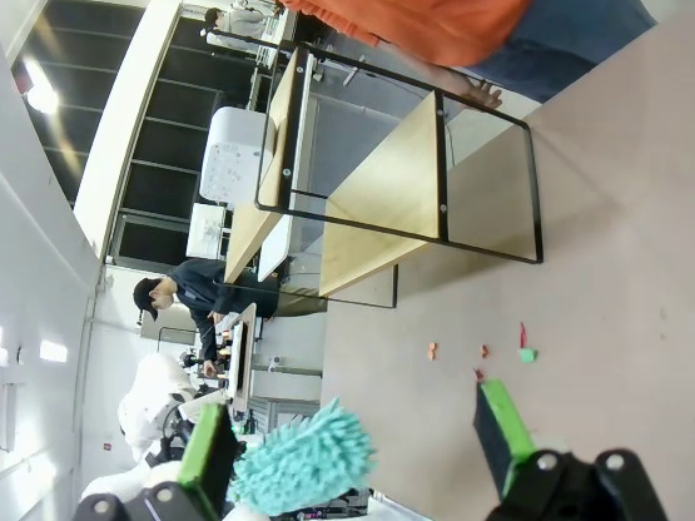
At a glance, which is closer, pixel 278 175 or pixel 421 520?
pixel 278 175

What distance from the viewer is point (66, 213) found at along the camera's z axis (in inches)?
145.13

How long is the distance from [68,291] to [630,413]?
4.832 metres

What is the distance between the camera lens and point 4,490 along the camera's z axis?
235.9 centimetres

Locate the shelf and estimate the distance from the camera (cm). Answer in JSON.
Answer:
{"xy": [402, 190], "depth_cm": 57.4}

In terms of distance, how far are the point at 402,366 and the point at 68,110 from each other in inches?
229.19

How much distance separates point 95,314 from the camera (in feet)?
16.058

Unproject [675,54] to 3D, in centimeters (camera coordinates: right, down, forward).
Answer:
(35.4, -22.1, 35.5)

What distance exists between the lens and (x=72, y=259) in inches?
157.98

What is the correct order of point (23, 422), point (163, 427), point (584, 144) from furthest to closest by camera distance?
point (23, 422) → point (163, 427) → point (584, 144)

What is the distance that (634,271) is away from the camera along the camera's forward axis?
15.69 inches

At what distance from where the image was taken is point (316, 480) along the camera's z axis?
0.506m

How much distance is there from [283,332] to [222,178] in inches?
120.89

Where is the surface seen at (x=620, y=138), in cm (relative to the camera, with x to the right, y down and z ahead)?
(31.0, -13.8, 43.3)

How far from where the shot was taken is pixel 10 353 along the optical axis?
2.685 m

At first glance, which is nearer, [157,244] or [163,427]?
[163,427]

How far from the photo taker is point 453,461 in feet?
2.039

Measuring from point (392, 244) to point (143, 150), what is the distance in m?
5.712
